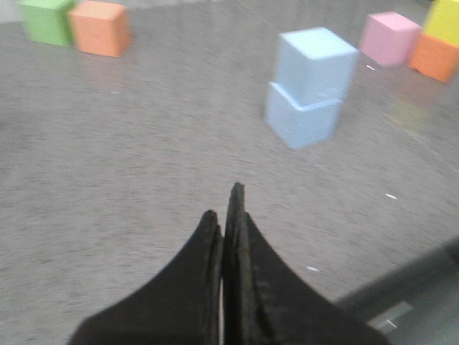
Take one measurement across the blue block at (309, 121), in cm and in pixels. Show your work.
Physical span ≈ 8.8 cm
Endpoints: (266, 111), (334, 128)
Span in the image = √((334 − 266)² + (128 − 111)²) = 70 px
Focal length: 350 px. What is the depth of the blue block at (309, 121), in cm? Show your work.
Distance from the camera = focal length × physical span / span in the image = 350 × 8.8 / 70 = 44.0 cm
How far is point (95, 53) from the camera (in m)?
0.56
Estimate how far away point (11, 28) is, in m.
0.60
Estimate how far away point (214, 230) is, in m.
0.11
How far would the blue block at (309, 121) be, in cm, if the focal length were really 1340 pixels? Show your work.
Distance from the camera = focal length × physical span / span in the image = 1340 × 8.8 / 70 = 168.5 cm
